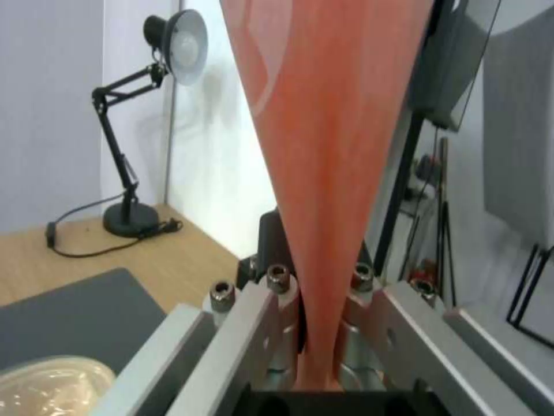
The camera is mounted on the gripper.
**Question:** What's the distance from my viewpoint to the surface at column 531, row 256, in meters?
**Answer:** roughly 1.927 m

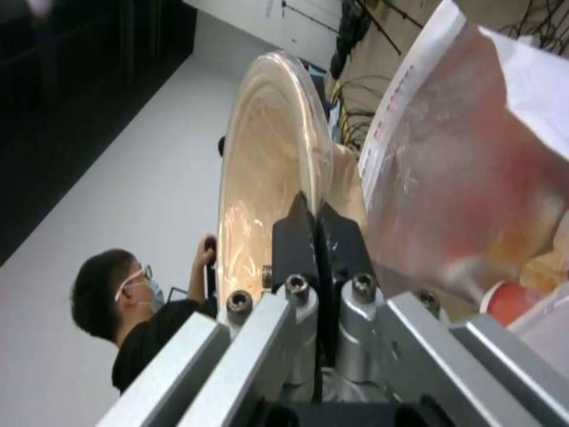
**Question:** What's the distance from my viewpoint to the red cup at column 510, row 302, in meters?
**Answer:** roughly 0.422 m

